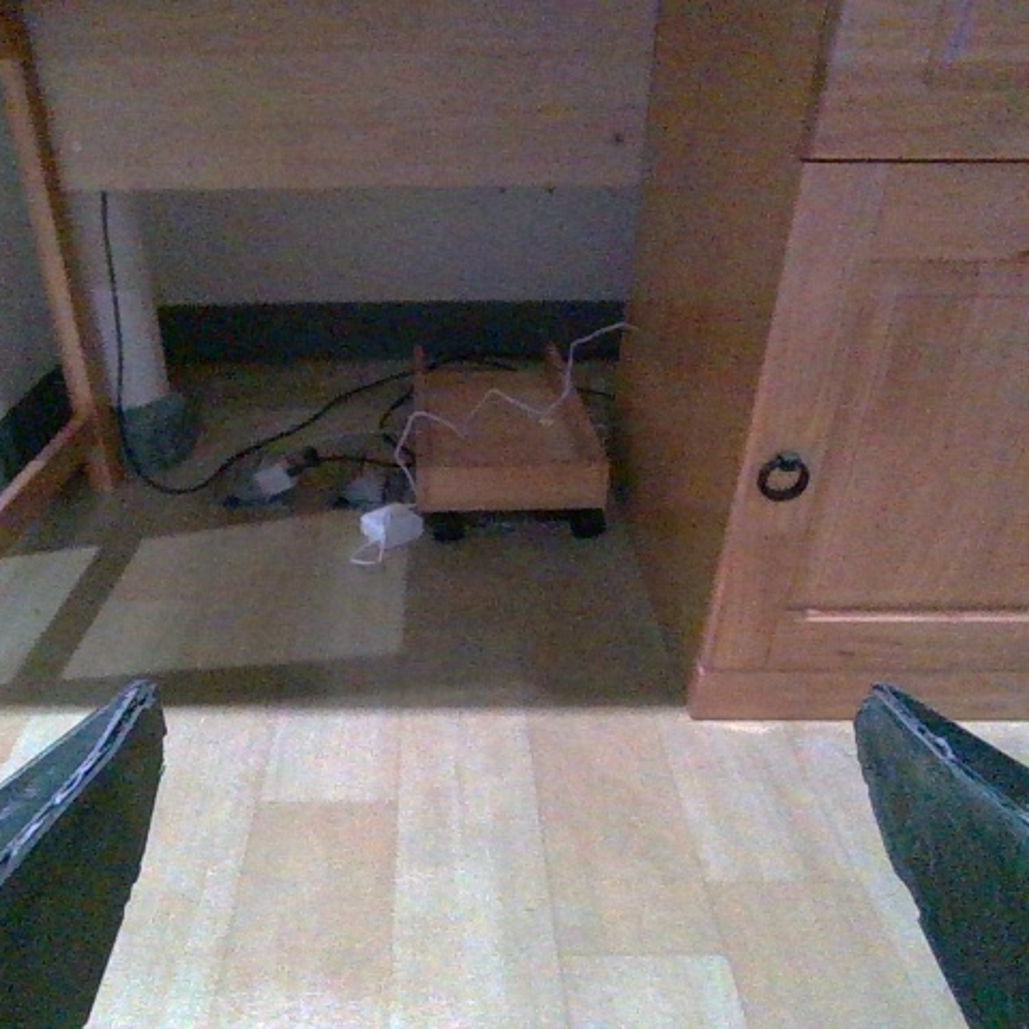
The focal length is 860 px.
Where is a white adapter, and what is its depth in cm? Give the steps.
Location: (393, 526)
Endpoints: (362, 535), (419, 516)
Apparent size = sqrt((419 - 362)**2 + (535 - 516)**2) = 60 px
Real size ~ 8.1 cm
Distance from the camera = focal length * real size / apparent size = 860 * 8.1 / 60 = 116.1 cm
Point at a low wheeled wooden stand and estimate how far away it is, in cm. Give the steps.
Location: (515, 461)
Endpoints: (414, 446), (596, 440)
Apparent size = sqrt((596 - 414)**2 + (446 - 440)**2) = 182 px
Real size ~ 25.6 cm
Distance from the camera = focal length * real size / apparent size = 860 * 25.6 / 182 = 121.0 cm
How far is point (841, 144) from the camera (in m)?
0.583
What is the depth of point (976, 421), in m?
0.690
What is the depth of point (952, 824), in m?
0.084
